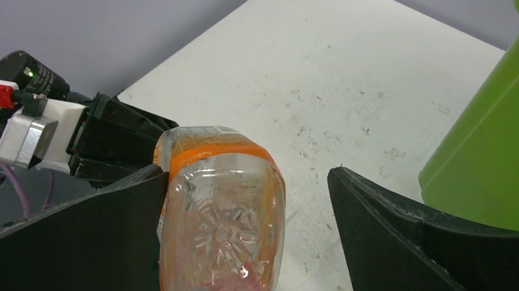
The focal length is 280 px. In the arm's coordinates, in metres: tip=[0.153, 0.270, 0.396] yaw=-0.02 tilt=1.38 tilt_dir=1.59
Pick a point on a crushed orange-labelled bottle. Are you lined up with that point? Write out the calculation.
Crushed orange-labelled bottle: pixel (222, 217)
Where the gripper would land if lowered vertically: (246, 169)
Gap right in the picture ≈ -0.014 m
Gap up in the picture ≈ -0.024 m
Picture right, in the arm's axes = (cos(yaw), sin(yaw)) = (cos(-0.02), sin(-0.02)) = (1.000, -0.020)
Picture up, in the arm's axes = (-sin(yaw), cos(yaw)) = (0.020, 1.000)
Move = gap right × picture right + gap up × picture up = -0.014 × (1.000, -0.020) + (-0.024) × (0.020, 1.000) = (-0.014, -0.024) m
Target = tip + move = (0.153, 0.270) + (-0.014, -0.024) = (0.139, 0.246) m
Distance to move = √((-0.014)² + (-0.024)²) = 0.028 m
Lined up (within 0.02 m)? 0.028 ≥ 0.02, so no
